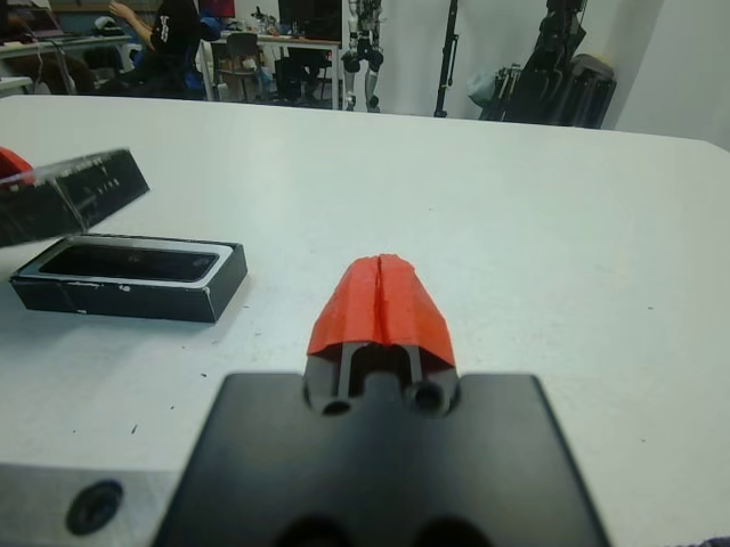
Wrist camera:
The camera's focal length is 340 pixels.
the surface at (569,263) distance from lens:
24cm
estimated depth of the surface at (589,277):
23cm
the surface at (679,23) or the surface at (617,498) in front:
The surface at (617,498)
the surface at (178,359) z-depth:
16cm
